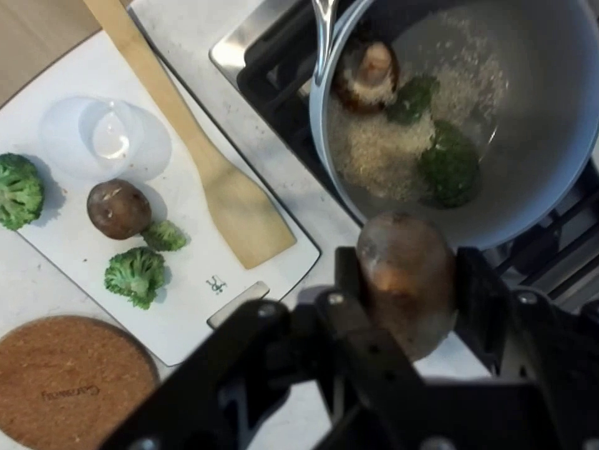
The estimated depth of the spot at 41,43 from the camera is 97 centimetres.
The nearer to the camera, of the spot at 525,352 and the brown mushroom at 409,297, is the spot at 525,352.
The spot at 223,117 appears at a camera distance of 44 centimetres.
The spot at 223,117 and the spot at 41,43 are 75 centimetres apart.
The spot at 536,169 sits 37 centimetres from the camera.
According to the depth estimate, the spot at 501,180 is 40 centimetres from the camera.
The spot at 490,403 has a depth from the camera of 9 centimetres.
